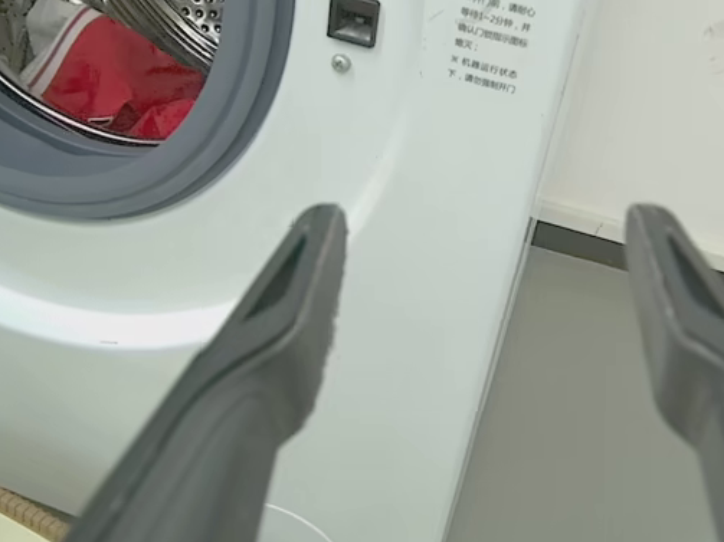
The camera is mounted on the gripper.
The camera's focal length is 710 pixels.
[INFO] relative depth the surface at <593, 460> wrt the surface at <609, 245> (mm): -253
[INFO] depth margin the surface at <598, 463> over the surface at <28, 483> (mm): 111
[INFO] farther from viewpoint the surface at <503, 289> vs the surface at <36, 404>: surface at <36, 404>
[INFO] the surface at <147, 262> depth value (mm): 455
